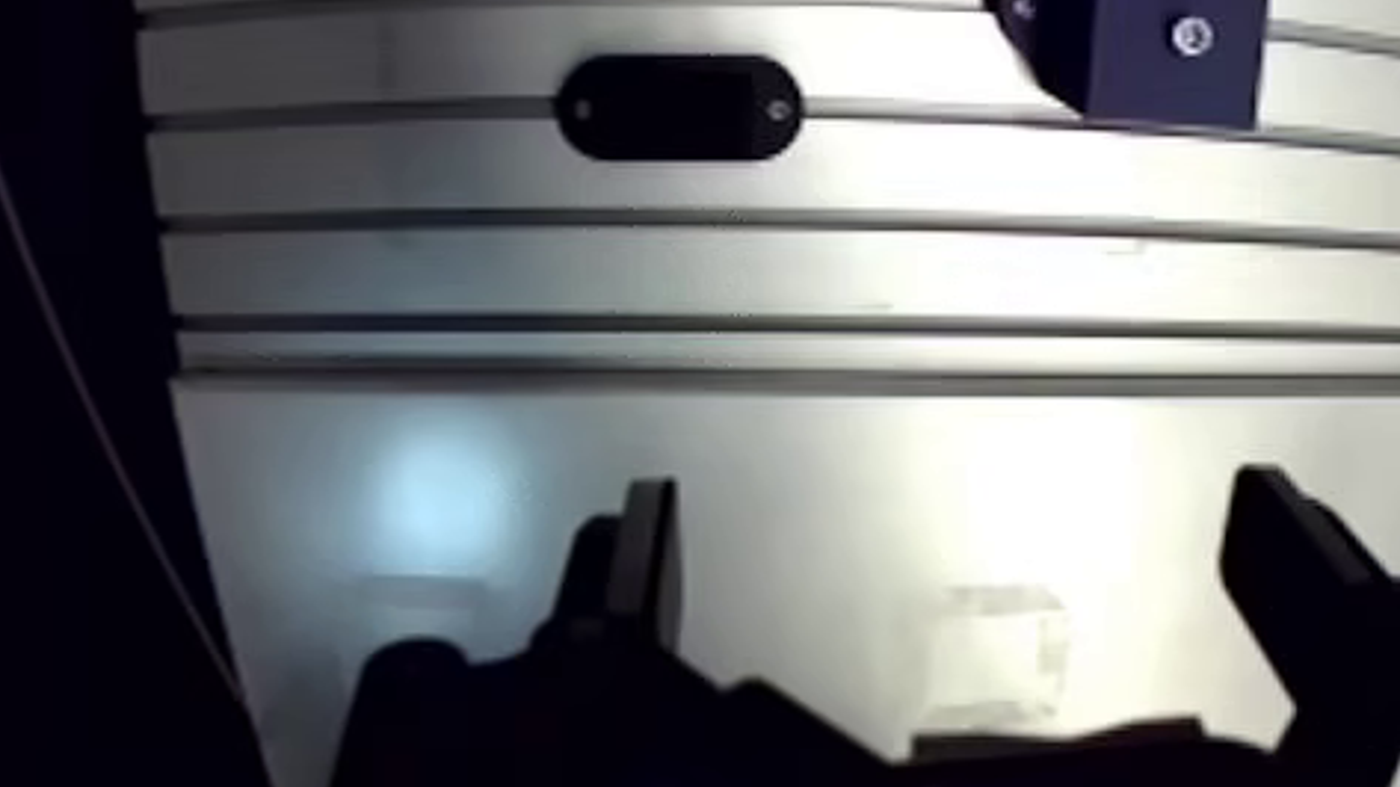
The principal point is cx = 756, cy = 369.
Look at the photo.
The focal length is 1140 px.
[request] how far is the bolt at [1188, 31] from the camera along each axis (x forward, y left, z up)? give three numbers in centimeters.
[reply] (39.9, -16.5, 13.0)
